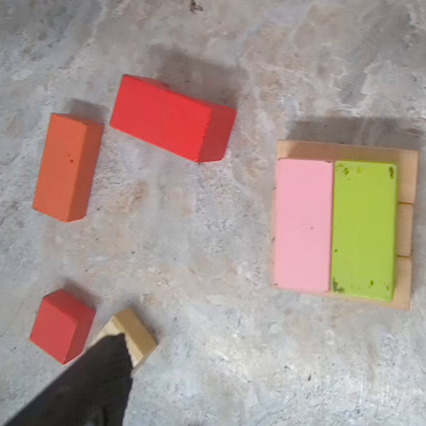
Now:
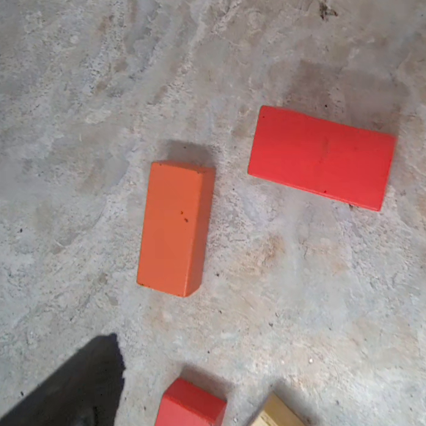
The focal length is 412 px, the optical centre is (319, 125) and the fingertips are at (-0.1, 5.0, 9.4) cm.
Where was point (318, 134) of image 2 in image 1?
[161, 100]
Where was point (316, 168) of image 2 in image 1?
[157, 126]
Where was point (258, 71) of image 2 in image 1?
[141, 49]
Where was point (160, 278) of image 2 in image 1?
[49, 206]
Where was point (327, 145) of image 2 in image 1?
[166, 109]
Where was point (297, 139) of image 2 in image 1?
[148, 103]
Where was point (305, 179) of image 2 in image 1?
[154, 137]
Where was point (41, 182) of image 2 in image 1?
out of view
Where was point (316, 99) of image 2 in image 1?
[182, 75]
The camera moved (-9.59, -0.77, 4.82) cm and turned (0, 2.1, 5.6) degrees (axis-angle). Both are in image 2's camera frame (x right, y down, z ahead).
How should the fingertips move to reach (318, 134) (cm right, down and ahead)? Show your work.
Match in image 1: (161, 100)
Lens distortion: small
Corrected for the turn = (161, 100) rotated by (0, -2.1, -5.6) degrees = (142, 116)
Disparity in x = 142 − 318 = -176 px
Pixels from centre = 142 − 319 = -177 px
Depth = (focal length × move right − pixels from centre × move ahead) ÷ disparity = (412 × (-9.59) − (-177) × 4.82) ÷ (-176) = (-3951.08 − (-853.14)) ÷ (-176) = -3097.94 ÷ (-176) = 17.6 cm
Right of the camera = (x − centre x) × depth ÷ focal length = (318 − 319) × 17.6 ÷ 412 = 0.0 cm
Down from the camera = (y − centre y) × depth ÷ focal length = (134 − 125) × 17.6 ÷ 412 = 0.4 cm
From the fingertips = (right, down, depth) − fingertips = (0.0, 0.4, 17.6) − (-0.1, 5.0, 9.4) = (0.1, -4.6, 8.2) cm
Is that point where the fingertips would close? no
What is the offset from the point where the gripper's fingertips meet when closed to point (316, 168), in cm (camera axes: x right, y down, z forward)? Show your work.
Match in image 1: (157, 126)
Lens distortion: small
Corrected for the turn = (157, 126) rotated by (0, -2.1, -5.6) degrees = (140, 143)
Disparity in x = 140 − 316 = -176 px
Pixels from centre = 140 − 319 = -179 px
Depth = (focal length × move right − pixels from centre × move ahead) ÷ disparity = (412 × (-9.59) − (-179) × 4.82) ÷ (-176) = (-3951.08 − (-862.78)) ÷ (-176) = -3088.3 ÷ (-176) = 17.5 cm
Right of the camera = (x − centre x) × depth ÷ focal length = (316 − 319) × 17.5 ÷ 412 = -0.1 cm
Down from the camera = (y − centre y) × depth ÷ focal length = (168 − 125) × 17.5 ÷ 412 = 1.8 cm
From the fingertips = (right, down, depth) − fingertips = (-0.1, 1.8, 17.5) − (-0.1, 5.0, 9.4) = (0.0, -3.2, 8.1) cm
Is that point where the fingertips would close? no
